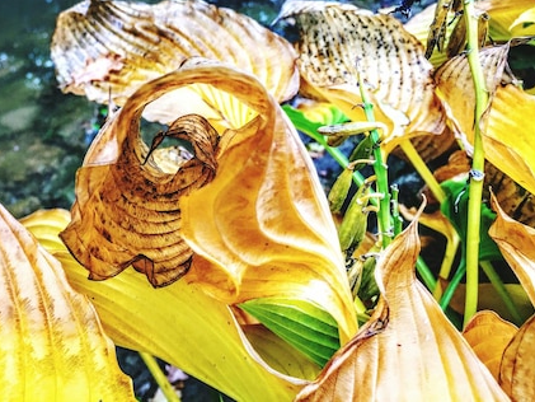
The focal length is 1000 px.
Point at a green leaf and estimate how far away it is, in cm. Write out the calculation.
Position in the image: (299, 325)
Endpoints: (248, 300), (339, 346)
Apparent span = sqrt((339 - 248)^2 + (346 - 300)^2) = 102 px
Actual span ≈ 5.7 cm
Depth = focal length * actual span / apparent span = 1000 * 5.7 / 102 = 55.9 cm
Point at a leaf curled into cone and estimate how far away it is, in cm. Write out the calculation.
Position in the image: (211, 204)
Endpoints: (84, 160), (341, 255)
Apparent span = sqrt((341 - 84)^2 + (255 - 160)^2) = 274 px
Actual span ≈ 14.5 cm
Depth = focal length * actual span / apparent span = 1000 * 14.5 / 274 = 52.9 cm
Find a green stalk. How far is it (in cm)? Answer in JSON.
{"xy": [478, 97], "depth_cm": 56.2}
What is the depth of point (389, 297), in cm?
46.8
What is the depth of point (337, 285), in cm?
53.6
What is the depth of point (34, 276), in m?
0.52
